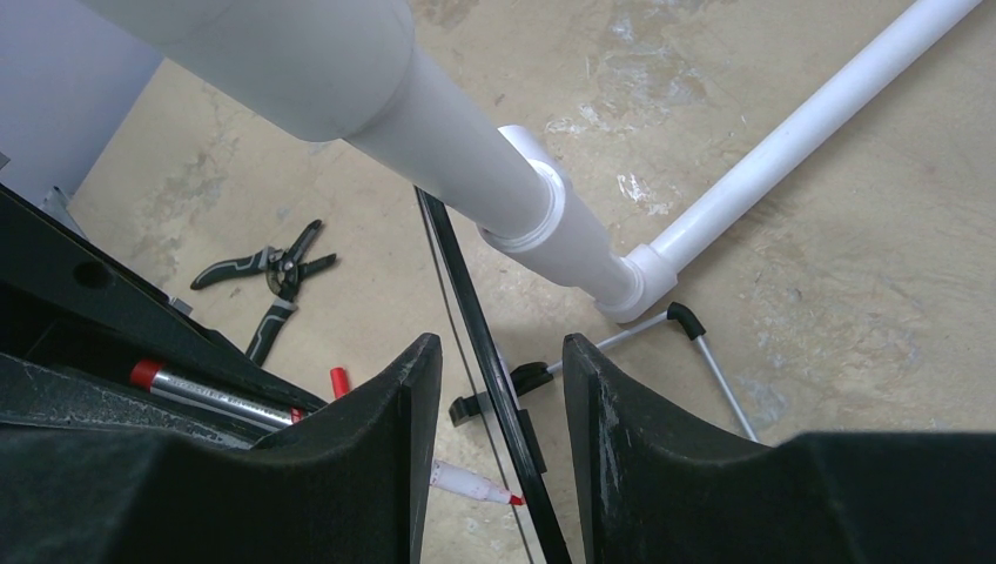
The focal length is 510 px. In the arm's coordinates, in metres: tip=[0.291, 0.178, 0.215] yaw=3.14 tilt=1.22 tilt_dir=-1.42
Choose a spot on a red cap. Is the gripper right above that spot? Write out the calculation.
Red cap: at (143, 373)
Spot straight below the gripper: (500, 379)
Gap right in the image ~ -0.104 m
Gap up in the image ~ 0.003 m
Image right, in the arm's axes = (cos(yaw), sin(yaw)) = (cos(3.14), sin(3.14)) = (-1.000, 0.002)
Image up, in the arm's axes = (-sin(yaw), cos(yaw)) = (-0.002, -1.000)
Move = gap right * image right + gap up * image up = -0.104 * (-1.000, 0.002) + 0.003 * (-0.002, -1.000) = (0.104, -0.003) m
New position = tip + move = (0.291, 0.178) + (0.104, -0.003) = (0.395, 0.175) m
Length of the move = sqrt(0.104**2 + (-0.003)**2) = 0.104 m
Lined up (within 0.02 m)? 0.104 >= 0.02, so no
